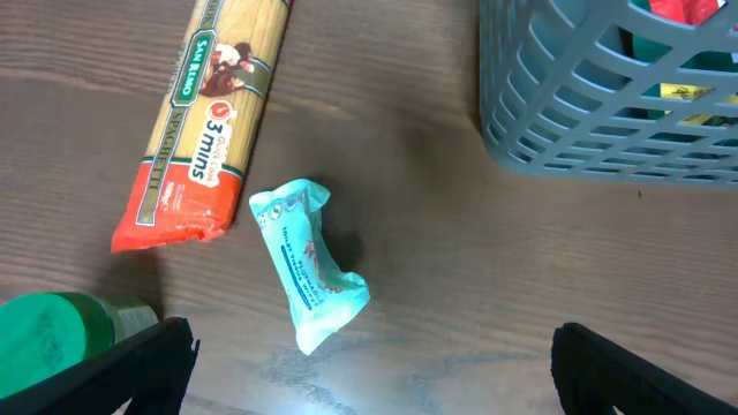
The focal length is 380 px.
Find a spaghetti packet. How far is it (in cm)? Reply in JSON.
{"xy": [186, 190], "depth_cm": 29.3}
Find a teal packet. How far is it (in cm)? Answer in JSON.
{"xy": [326, 292], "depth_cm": 24.6}
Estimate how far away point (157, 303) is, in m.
0.300
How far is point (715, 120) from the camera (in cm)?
18.9
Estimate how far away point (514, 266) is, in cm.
30.8
